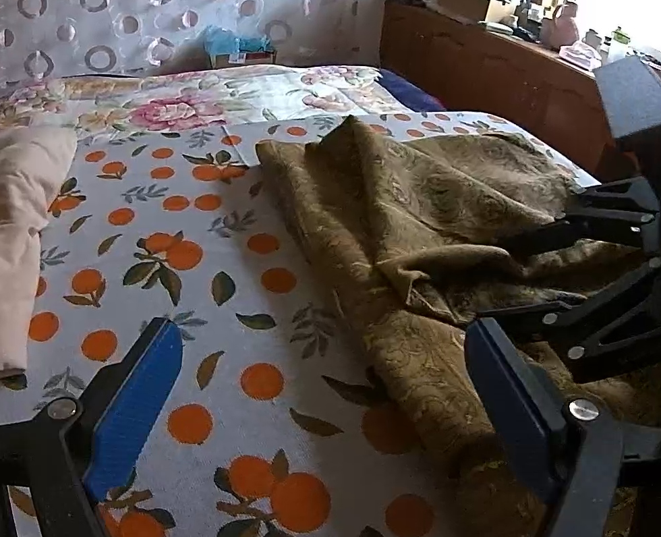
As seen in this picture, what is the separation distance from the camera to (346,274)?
0.732ft

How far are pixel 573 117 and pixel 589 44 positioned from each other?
0.446 meters

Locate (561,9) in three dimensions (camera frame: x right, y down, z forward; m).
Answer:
(1.030, -1.093, 1.360)

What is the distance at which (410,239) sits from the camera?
0.761ft

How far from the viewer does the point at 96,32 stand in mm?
1507

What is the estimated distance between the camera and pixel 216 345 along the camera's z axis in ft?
0.676

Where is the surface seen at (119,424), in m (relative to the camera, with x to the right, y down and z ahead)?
(-0.044, 0.034, 0.076)

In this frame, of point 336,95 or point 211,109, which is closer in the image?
point 211,109

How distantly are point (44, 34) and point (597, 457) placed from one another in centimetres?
220.9

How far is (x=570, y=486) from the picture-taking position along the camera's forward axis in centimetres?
5.4

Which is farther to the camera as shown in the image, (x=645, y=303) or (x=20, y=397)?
(x=20, y=397)

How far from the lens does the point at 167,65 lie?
1.778 metres

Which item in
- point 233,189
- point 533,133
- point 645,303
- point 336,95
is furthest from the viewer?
point 533,133

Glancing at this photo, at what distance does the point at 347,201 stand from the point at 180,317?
130 millimetres

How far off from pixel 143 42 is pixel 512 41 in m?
1.687

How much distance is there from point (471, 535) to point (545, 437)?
0.112 m

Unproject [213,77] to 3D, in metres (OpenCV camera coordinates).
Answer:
(-0.386, -0.618, 1.233)

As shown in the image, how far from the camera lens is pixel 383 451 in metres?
0.175

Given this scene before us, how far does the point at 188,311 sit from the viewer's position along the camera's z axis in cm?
22.0

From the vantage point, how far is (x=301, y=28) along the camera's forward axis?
1916 millimetres

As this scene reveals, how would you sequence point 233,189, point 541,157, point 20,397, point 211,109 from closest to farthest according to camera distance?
point 20,397, point 233,189, point 541,157, point 211,109

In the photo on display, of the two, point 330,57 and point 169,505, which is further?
point 330,57
